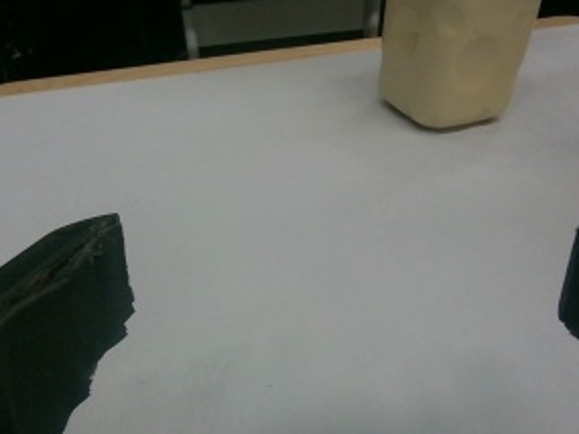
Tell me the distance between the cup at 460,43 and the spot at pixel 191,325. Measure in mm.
235 millimetres
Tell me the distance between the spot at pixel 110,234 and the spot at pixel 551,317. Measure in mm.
184 millimetres
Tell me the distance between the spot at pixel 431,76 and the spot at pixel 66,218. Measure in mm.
245 millimetres
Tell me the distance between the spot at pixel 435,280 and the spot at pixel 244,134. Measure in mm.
179 millimetres
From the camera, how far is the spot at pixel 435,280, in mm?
Somewhere near 205 millimetres.
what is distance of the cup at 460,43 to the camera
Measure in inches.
The cup at 460,43 sits about 10.9 inches away.
